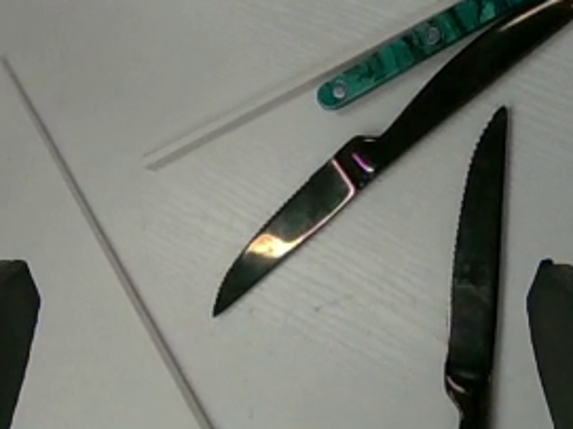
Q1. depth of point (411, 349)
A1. 35.4 centimetres

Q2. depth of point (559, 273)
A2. 13.6 centimetres

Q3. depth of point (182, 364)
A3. 42.1 centimetres

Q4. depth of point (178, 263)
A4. 41.1 centimetres

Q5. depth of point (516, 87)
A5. 31.1 centimetres

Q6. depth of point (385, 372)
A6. 36.2 centimetres

